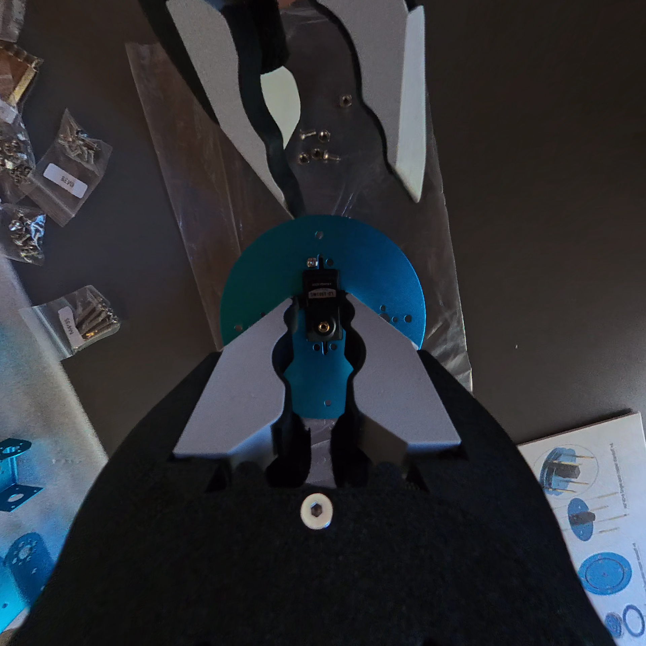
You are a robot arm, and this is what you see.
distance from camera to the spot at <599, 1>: 15.3 centimetres.
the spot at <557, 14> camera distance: 15.4 centimetres.
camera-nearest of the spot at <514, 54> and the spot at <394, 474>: The spot at <394, 474>.
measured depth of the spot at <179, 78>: 16.8 centimetres.
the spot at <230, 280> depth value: 15.7 centimetres.
